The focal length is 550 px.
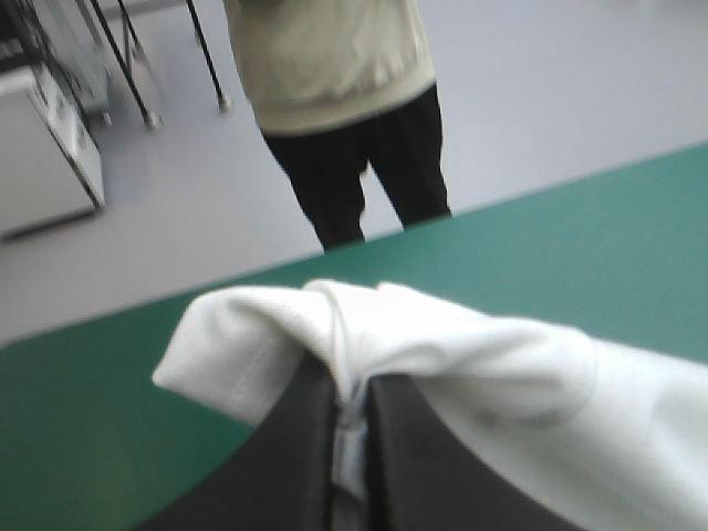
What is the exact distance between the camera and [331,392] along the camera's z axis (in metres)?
0.094

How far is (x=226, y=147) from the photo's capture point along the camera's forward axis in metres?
2.509

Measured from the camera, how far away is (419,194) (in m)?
1.256

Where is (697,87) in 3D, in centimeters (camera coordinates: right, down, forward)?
(147.0, -63.7, 233.6)

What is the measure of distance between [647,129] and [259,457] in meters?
2.447

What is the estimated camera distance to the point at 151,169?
2.459m

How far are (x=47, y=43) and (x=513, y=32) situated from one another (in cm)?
227.8

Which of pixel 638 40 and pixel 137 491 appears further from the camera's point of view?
pixel 638 40

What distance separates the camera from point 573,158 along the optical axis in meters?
2.092

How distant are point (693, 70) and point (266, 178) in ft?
6.355

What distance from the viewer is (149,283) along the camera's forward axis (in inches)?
76.14

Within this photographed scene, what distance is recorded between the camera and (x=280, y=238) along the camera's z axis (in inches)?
79.39

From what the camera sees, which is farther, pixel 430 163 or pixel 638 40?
pixel 638 40

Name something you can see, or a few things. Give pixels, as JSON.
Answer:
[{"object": "T-shirt", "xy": [475, 366]}]

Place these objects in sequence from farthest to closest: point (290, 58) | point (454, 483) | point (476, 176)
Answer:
point (476, 176), point (290, 58), point (454, 483)

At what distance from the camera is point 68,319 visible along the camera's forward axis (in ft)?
6.091

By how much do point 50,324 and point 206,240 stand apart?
0.581 meters

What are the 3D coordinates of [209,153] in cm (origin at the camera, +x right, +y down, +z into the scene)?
(-63.6, -38.8, 249.6)
